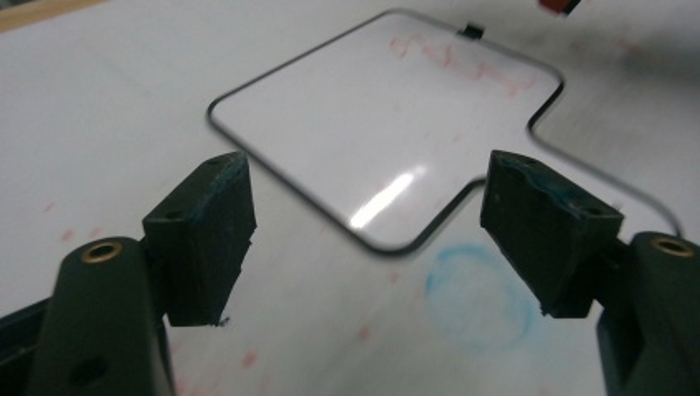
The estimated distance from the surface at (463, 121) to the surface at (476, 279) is 11 centimetres.
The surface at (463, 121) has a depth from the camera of 22 centimetres.
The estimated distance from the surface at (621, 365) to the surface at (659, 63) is 32 centimetres.
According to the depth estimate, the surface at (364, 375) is 14 centimetres from the camera.
